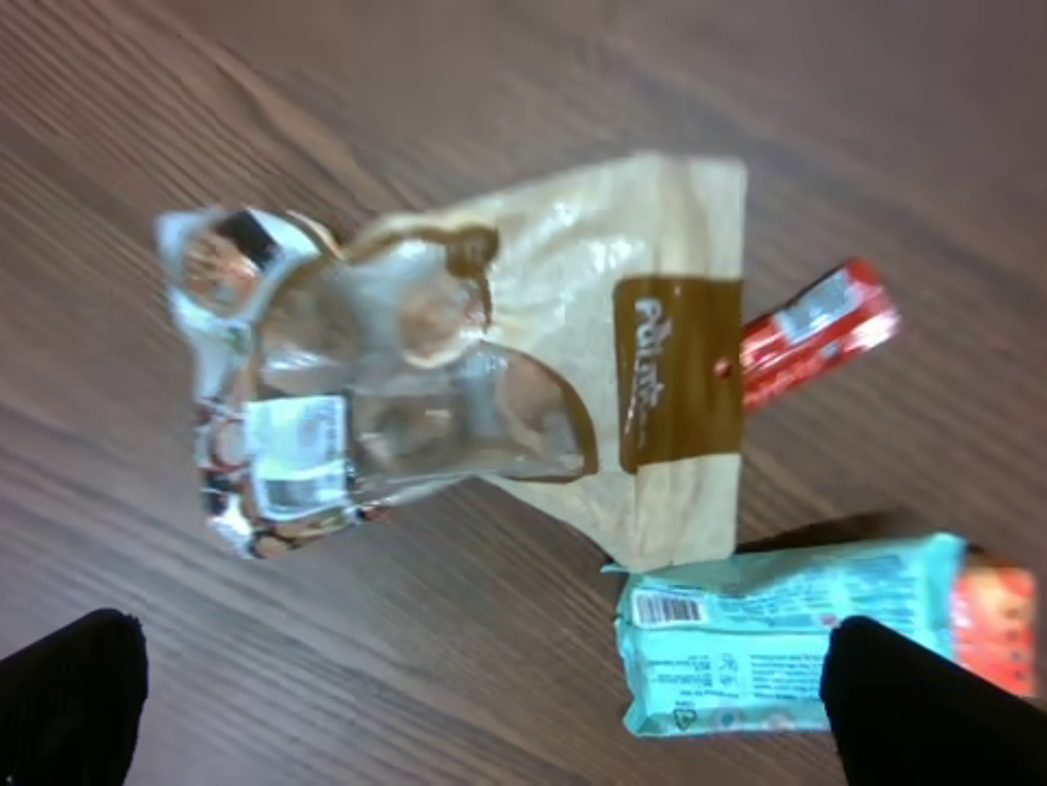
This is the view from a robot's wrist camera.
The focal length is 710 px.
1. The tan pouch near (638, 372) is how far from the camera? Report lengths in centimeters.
Approx. 25.1 cm
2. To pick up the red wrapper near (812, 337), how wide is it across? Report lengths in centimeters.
Approx. 3.1 cm
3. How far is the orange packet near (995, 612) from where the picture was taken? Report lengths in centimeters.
Approx. 27.4 cm
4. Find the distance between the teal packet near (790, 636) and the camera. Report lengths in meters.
Approx. 0.270 m
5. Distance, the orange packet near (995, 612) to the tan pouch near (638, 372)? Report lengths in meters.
Approx. 0.174 m
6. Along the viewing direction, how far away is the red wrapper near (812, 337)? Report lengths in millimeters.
Approx. 278 mm
